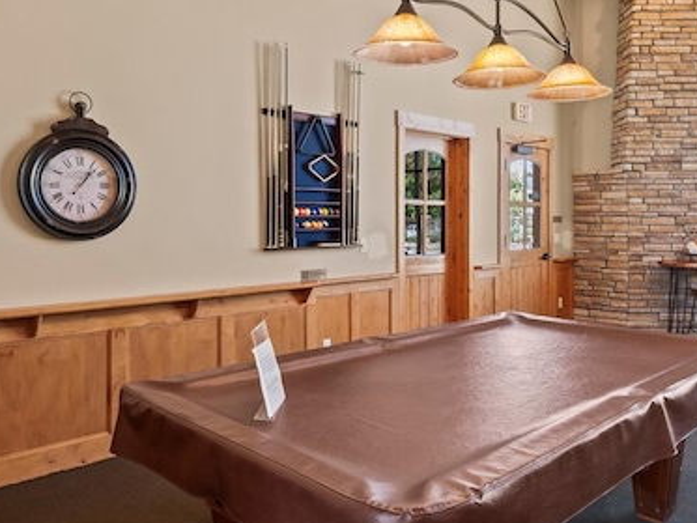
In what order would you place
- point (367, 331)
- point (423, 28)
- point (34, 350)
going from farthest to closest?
point (367, 331) > point (34, 350) > point (423, 28)

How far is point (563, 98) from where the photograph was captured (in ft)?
10.7

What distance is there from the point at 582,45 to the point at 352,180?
4015mm

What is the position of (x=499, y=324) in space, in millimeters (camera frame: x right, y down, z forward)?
(779, 320, 3176)

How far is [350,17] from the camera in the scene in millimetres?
4600

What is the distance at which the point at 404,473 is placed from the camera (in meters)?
1.34

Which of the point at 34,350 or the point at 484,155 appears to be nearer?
the point at 34,350

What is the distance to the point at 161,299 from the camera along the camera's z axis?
11.7ft

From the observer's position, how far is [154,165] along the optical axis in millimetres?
3591

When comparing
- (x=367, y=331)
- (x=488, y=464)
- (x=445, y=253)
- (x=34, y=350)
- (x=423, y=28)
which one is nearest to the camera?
(x=488, y=464)

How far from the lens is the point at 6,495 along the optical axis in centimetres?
300

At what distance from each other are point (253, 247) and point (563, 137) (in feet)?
14.5

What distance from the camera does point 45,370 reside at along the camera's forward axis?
3218 mm

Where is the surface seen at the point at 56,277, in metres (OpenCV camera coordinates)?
(-1.50, 0.08, 3.25)

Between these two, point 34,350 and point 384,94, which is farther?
point 384,94

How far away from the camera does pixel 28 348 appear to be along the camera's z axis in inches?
124

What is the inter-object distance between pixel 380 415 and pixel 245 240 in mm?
2437

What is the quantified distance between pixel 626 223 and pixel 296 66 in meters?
4.24

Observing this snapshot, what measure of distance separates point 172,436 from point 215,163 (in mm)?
2438

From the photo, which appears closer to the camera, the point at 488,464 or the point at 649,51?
the point at 488,464

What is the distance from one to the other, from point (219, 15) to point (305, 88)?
76cm

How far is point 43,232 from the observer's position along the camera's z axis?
3.20 metres

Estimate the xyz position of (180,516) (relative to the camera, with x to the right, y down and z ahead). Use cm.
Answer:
(-74, 113, 278)
